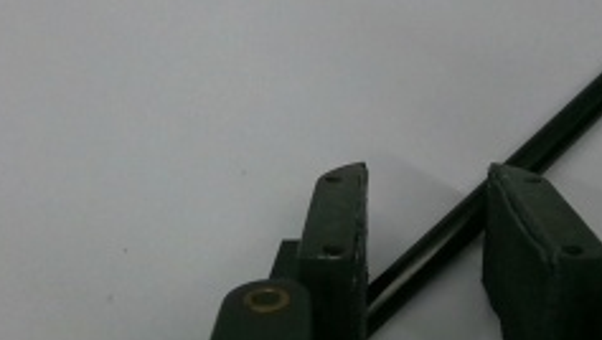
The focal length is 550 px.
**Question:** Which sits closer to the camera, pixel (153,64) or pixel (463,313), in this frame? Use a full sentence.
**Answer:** In this photo, of pixel (153,64) and pixel (463,313), the one closer to the camera is pixel (463,313).

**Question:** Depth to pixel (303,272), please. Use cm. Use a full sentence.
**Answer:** By my estimate, pixel (303,272) is 7.1 cm from the camera.

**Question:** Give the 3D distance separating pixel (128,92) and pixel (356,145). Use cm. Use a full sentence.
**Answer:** In the real scene, pixel (128,92) and pixel (356,145) are separated by 5.4 cm, point to point.

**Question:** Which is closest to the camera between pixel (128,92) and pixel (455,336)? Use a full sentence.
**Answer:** Between pixel (128,92) and pixel (455,336), the one closer to the camera is pixel (455,336).

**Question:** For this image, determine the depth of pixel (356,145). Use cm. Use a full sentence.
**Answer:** In this image, the depth of pixel (356,145) is roughly 11.9 cm.

